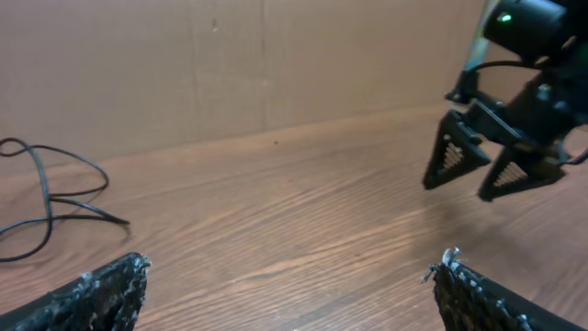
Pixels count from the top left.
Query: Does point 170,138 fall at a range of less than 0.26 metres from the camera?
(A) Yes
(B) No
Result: (B) No
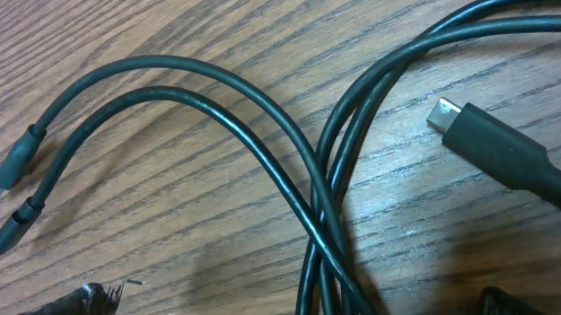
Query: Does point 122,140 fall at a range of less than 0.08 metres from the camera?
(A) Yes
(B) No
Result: (B) No
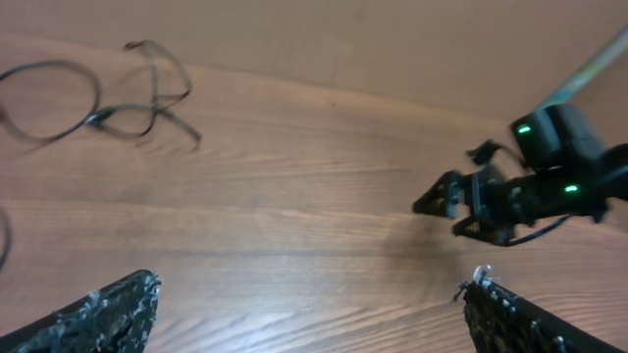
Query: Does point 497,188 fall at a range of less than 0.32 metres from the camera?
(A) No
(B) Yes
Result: (A) No
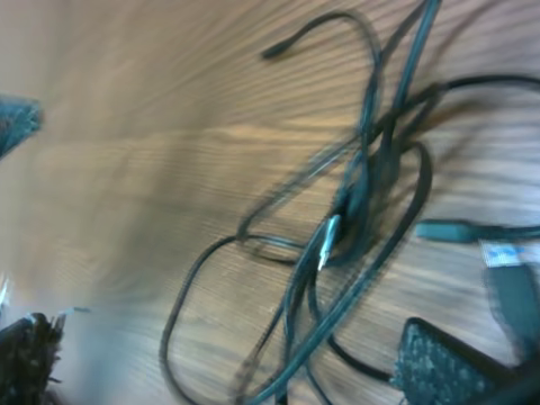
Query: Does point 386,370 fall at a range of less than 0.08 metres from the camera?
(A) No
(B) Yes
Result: (A) No
